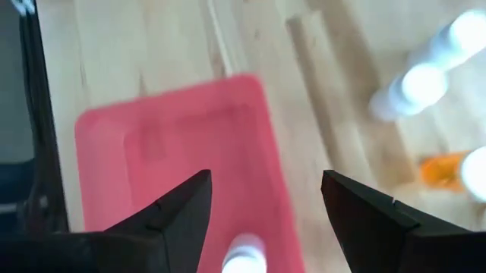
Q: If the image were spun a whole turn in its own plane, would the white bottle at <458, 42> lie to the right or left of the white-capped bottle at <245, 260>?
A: Right.
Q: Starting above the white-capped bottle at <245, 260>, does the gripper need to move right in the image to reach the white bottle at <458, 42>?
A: Yes.
